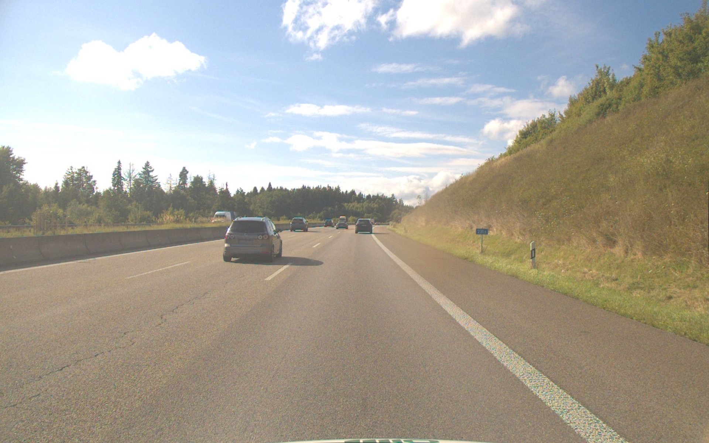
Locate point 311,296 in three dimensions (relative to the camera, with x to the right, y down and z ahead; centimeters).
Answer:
(-96, 149, 1181)

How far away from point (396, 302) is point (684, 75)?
37.2m

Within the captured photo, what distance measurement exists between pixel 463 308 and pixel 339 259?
510 inches

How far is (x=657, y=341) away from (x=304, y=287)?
762 centimetres

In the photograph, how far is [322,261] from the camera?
2166 cm

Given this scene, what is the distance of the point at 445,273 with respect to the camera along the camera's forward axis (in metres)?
17.1

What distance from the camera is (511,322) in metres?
9.16

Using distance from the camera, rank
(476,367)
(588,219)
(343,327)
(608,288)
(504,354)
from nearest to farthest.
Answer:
(476,367)
(504,354)
(343,327)
(608,288)
(588,219)

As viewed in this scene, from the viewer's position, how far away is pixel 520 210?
107 feet

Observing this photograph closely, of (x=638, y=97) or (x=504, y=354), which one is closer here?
(x=504, y=354)

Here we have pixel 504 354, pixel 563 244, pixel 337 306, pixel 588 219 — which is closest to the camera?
pixel 504 354

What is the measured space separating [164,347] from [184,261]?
14680mm

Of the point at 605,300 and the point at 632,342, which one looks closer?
the point at 632,342

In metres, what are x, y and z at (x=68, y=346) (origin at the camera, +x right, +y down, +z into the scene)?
(-3.48, 1.46, 7.11)

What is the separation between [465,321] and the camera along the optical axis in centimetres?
917

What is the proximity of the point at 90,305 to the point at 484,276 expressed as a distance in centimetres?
1017

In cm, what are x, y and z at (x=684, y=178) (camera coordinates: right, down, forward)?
(1104, -129, 2029)

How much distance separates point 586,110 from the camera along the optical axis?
56921 mm

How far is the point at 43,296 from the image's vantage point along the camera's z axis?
11.2 metres

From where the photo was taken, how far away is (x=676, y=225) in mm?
16443

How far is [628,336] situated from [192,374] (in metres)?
5.70

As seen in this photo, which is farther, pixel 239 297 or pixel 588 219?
pixel 588 219

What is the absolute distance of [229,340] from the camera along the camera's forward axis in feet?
24.6
